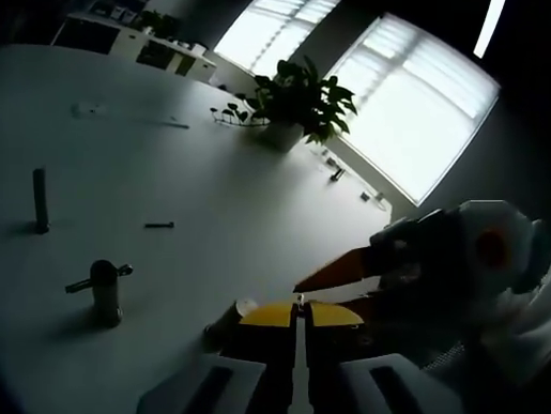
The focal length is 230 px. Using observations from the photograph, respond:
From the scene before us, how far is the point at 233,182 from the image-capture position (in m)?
0.44

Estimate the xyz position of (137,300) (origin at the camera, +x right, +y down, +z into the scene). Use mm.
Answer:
(-125, 83, 163)

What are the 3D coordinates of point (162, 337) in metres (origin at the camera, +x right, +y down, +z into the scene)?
(-0.099, 0.110, 0.152)

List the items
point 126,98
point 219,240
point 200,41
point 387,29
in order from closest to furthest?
1. point 219,240
2. point 126,98
3. point 387,29
4. point 200,41

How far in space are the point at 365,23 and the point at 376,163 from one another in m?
1.85

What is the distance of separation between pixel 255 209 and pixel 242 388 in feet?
1.20

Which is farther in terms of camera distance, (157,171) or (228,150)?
(228,150)

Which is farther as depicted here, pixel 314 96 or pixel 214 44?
pixel 214 44

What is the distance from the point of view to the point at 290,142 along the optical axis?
83.1 cm

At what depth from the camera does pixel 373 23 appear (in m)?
1.91

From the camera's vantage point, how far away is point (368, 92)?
2.16 metres

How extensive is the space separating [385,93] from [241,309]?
2626 mm

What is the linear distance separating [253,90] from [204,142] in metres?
2.81

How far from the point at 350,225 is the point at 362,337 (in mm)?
629

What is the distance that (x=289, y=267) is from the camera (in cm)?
33.4

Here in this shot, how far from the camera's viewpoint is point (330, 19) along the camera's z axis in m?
2.18

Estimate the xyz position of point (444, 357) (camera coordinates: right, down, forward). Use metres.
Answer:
(0.206, 0.195, 0.177)

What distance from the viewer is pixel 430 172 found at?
6.336ft

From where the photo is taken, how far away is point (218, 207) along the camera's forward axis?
1.145 ft

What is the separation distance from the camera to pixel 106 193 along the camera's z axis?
0.727ft

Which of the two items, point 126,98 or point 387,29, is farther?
point 387,29

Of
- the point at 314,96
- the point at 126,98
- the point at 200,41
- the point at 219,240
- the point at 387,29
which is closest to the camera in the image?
the point at 219,240

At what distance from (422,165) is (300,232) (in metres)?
2.17
